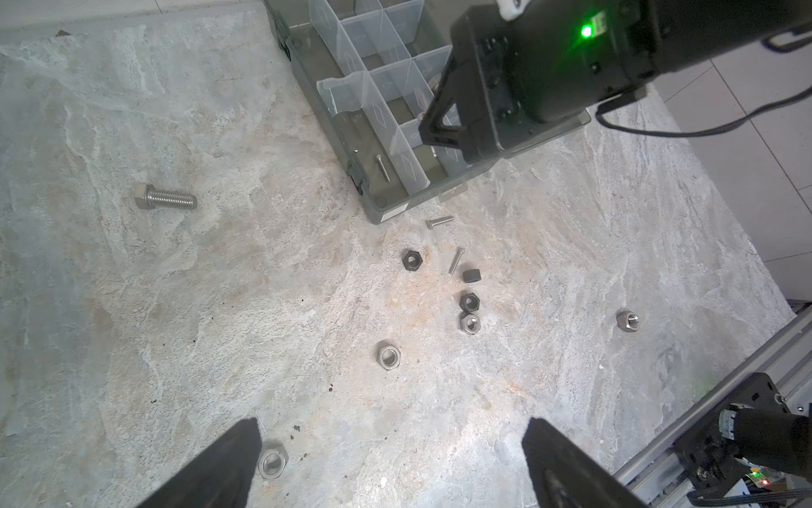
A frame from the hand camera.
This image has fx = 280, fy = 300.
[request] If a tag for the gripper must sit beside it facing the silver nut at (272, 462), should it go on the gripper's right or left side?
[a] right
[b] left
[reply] [b]
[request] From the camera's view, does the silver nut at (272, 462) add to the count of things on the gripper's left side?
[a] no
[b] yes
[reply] [b]
